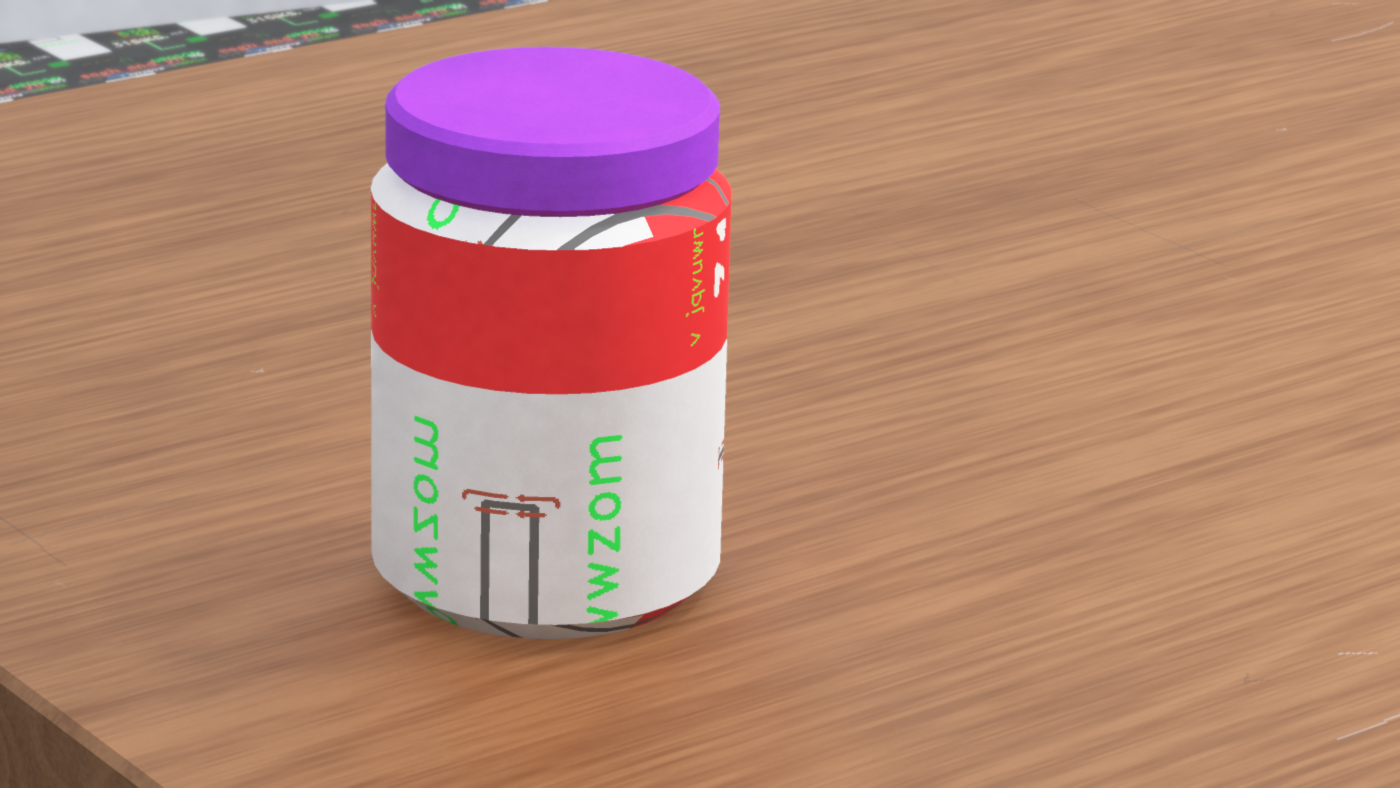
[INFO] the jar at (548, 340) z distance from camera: 818mm
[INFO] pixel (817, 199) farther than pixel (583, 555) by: 268mm
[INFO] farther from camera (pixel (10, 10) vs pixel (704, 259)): Pixel (10, 10)
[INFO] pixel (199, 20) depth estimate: 4187mm
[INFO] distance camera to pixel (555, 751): 802mm
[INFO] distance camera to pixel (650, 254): 818mm
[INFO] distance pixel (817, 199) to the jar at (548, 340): 296mm
